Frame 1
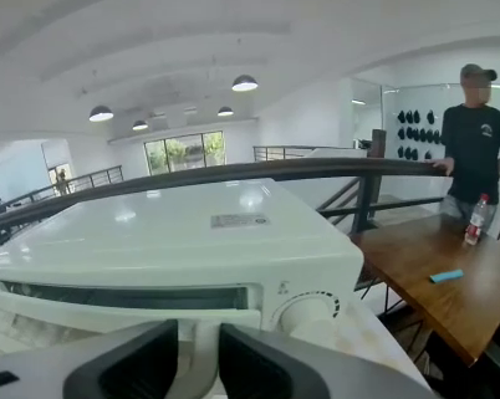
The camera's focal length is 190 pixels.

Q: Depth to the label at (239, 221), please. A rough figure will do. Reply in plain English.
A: Somewhere near 148 millimeters.
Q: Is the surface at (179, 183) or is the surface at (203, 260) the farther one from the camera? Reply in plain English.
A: The surface at (179, 183) is the farther one.
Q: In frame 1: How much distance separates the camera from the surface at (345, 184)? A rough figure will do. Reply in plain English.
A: Roughly 2625 millimeters from the viewpoint.
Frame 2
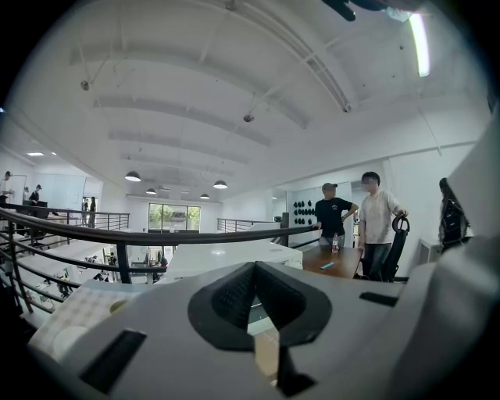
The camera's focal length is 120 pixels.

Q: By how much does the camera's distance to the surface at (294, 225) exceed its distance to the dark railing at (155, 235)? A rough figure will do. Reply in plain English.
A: That's about 4402 millimeters.
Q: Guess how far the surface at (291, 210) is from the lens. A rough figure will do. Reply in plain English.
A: That's 5093 millimeters.
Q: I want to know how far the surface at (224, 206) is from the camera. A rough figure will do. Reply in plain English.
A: Maybe 6328 millimeters.
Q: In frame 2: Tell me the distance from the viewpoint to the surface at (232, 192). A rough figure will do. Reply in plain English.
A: Somewhere near 5794 millimeters.
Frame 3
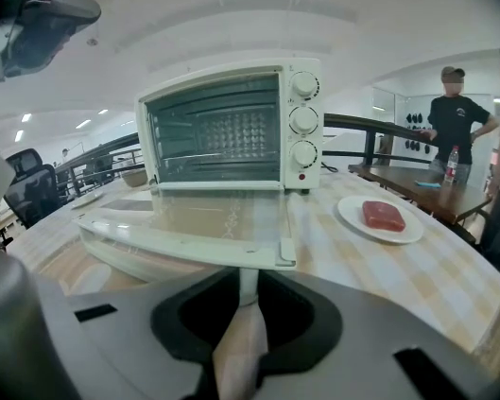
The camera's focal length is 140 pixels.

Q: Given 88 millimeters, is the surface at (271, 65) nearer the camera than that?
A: No
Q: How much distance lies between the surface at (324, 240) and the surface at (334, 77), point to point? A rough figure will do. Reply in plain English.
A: The distance is about 4965 millimeters.
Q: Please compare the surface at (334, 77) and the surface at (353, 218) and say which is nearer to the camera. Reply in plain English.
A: The surface at (353, 218), it seems.
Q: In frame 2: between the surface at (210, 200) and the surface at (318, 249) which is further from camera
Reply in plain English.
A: The surface at (210, 200) is the more distant one.
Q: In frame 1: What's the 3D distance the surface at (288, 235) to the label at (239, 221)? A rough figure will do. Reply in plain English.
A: Close to 39 millimeters.
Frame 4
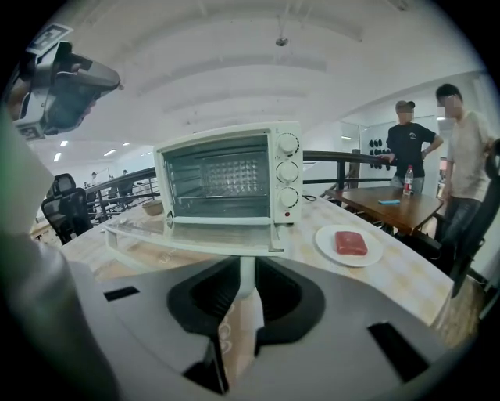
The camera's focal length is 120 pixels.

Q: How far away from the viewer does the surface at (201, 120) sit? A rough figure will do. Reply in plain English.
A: It's about 4298 millimeters away.
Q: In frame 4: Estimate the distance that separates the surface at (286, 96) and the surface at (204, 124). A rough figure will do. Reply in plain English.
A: That's roughly 3596 millimeters.
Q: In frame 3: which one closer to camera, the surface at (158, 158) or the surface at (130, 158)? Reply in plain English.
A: The surface at (158, 158) is the nearer one.
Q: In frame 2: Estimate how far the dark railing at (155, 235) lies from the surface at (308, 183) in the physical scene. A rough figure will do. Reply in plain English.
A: roughly 4322 millimeters
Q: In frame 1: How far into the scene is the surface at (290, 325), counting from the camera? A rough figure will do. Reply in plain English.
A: Estimated at 112 millimeters.
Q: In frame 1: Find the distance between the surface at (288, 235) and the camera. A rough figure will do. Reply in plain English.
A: Estimated at 132 millimeters.
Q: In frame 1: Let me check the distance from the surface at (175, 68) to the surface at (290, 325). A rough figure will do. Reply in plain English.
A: My estimate is 5508 millimeters.
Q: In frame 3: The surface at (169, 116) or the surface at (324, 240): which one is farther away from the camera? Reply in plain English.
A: The surface at (169, 116) is deeper.
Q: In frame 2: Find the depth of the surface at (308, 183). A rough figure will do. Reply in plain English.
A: I'd estimate 3946 millimeters.
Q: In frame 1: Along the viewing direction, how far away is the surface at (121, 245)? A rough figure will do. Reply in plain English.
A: Close to 114 millimeters.
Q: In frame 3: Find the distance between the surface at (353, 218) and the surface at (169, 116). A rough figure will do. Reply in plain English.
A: Around 494 millimeters.
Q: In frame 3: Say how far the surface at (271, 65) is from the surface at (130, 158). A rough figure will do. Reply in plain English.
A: ~4548 millimeters
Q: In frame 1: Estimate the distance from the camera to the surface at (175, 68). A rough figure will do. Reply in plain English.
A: Depth: 4094 millimeters.
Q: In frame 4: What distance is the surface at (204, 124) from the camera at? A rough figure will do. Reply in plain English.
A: Its depth is about 4560 millimeters.
